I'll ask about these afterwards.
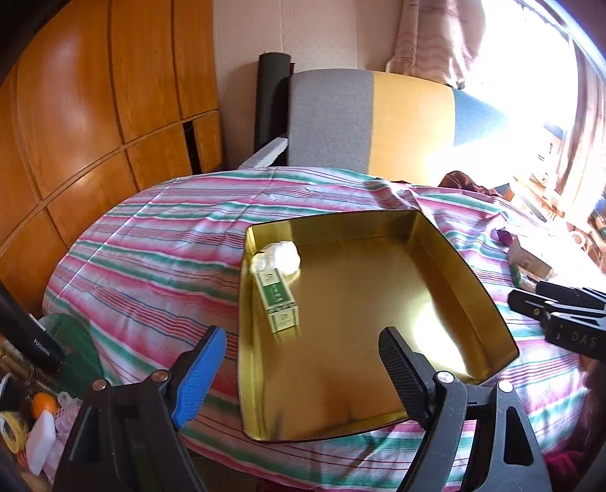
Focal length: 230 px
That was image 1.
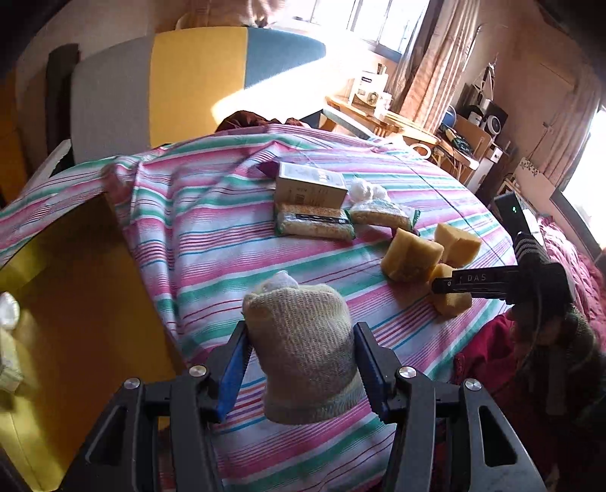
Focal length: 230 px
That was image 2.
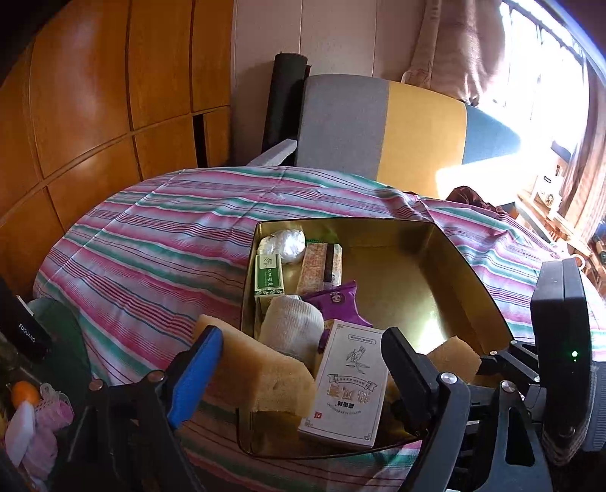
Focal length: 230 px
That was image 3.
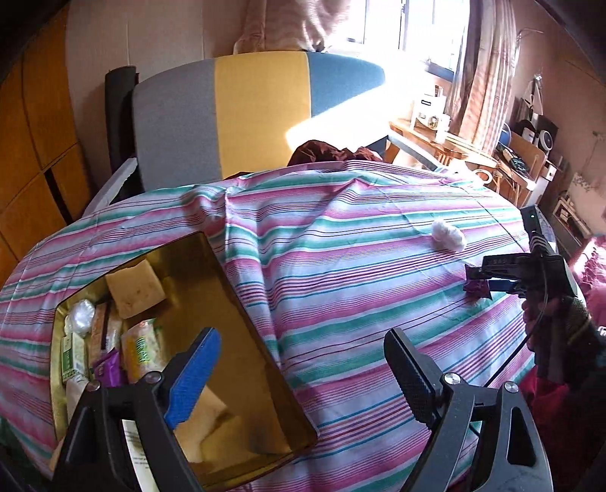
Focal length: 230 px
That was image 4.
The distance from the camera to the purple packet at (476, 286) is 282 millimetres.
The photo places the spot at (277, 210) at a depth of 401 millimetres.
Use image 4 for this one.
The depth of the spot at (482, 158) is 832 millimetres.
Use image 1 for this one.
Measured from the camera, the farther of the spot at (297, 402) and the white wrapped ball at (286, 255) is the white wrapped ball at (286, 255).
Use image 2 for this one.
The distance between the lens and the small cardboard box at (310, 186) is 301 millimetres.
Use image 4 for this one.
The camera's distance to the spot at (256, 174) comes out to 543 millimetres.
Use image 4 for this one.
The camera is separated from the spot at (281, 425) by 180 millimetres.
